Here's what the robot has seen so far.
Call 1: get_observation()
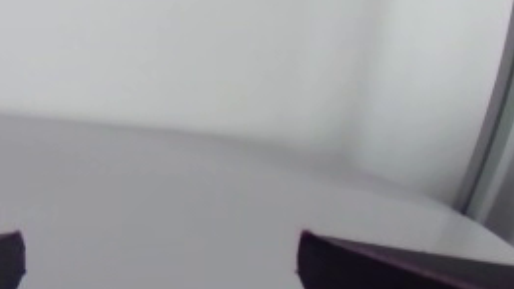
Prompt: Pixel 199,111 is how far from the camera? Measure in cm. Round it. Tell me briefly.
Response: About 80 cm from the camera.

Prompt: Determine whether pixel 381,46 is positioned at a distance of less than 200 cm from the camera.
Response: Yes

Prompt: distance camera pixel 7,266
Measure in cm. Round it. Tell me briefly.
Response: Around 9 cm.

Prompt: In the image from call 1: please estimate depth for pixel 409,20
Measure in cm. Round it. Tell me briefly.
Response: Roughly 81 cm from the viewpoint.

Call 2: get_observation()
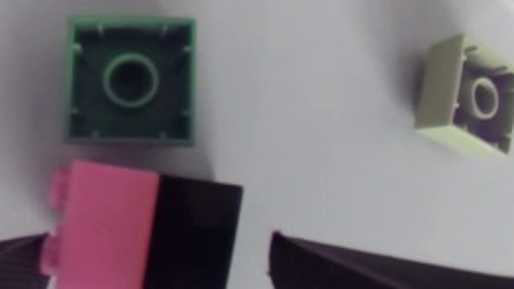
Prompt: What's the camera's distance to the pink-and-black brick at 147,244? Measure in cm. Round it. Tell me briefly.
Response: Depth: 9 cm.

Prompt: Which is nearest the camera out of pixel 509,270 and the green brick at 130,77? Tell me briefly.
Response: The green brick at 130,77 is closer to the camera.

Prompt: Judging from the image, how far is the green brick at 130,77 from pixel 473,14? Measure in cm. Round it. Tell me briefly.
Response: approx 14 cm

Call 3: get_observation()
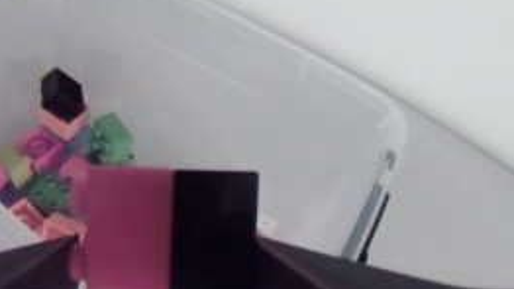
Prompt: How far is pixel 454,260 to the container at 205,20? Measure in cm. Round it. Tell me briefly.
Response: approx 34 cm

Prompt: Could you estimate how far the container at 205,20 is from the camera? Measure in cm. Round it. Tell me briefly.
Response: About 27 cm.

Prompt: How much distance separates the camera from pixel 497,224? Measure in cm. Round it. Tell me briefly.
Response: Maybe 47 cm.

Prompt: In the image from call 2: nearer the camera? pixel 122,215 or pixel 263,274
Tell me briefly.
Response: The closer one is pixel 122,215.

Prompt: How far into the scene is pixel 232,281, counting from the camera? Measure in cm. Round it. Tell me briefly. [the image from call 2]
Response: It's roughly 13 cm from the lens.

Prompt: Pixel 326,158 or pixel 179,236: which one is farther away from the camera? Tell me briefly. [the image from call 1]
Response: It's pixel 326,158.

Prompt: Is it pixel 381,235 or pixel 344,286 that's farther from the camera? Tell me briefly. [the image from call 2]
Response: Pixel 381,235 is farther.

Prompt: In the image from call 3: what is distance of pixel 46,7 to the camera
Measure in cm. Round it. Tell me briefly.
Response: That's 31 cm.

